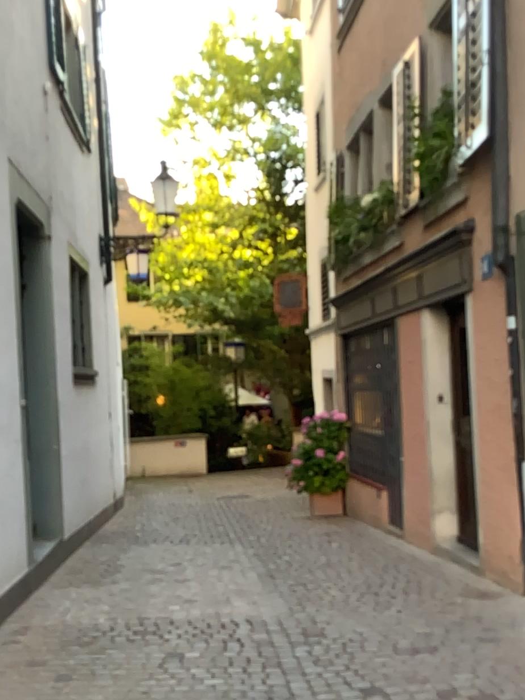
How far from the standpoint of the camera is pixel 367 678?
4171mm

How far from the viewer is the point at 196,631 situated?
4.91 metres

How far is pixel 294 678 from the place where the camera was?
4.16 meters

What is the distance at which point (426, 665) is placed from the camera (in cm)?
433
